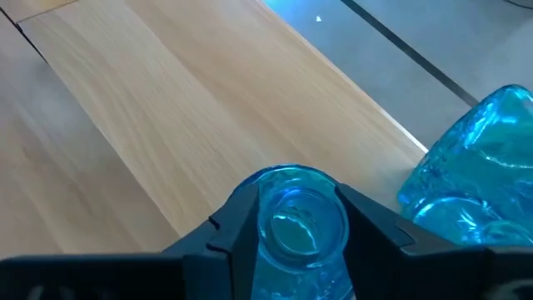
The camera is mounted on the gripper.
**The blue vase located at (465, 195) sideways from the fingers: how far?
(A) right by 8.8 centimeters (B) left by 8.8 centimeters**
A

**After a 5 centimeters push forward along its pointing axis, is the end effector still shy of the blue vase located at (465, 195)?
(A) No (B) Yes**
A

